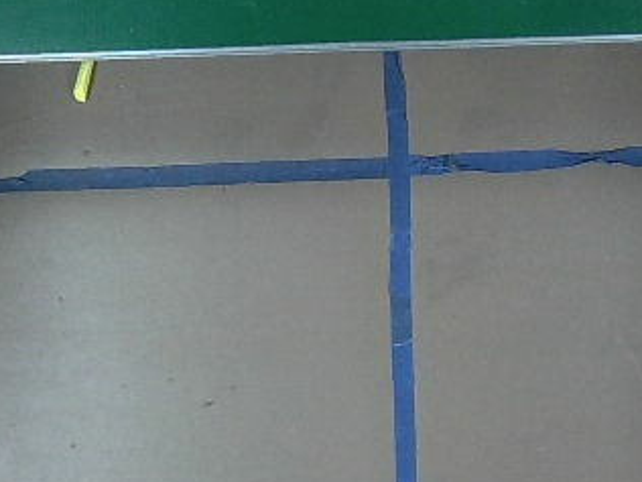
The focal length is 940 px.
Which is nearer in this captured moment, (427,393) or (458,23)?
(458,23)

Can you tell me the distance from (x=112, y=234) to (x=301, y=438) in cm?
13.4

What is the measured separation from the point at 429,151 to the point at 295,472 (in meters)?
0.169

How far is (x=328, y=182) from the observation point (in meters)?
0.449

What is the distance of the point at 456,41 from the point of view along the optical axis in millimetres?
370

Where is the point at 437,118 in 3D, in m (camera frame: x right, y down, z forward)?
(0.056, -0.058, 0.447)

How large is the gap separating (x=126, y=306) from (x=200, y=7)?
0.518ft

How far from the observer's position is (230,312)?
17.90 inches

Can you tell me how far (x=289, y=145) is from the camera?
447 millimetres

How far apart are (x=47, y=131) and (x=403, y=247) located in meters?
0.178

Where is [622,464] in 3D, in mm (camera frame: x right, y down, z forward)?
(148, 110, 468)

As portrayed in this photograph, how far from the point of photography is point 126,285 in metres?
0.452

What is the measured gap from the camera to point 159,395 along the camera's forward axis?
45.8 cm

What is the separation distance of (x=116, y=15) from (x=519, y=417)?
0.268 meters

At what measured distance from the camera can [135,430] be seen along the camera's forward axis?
0.460 meters

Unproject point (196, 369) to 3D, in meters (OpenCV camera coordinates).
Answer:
(-0.060, 0.062, 0.457)

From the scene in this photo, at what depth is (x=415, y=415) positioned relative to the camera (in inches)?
18.21

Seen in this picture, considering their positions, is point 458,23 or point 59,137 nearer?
point 458,23

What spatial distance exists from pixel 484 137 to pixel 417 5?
0.100 m

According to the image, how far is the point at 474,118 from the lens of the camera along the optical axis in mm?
448

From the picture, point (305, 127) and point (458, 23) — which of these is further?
point (305, 127)
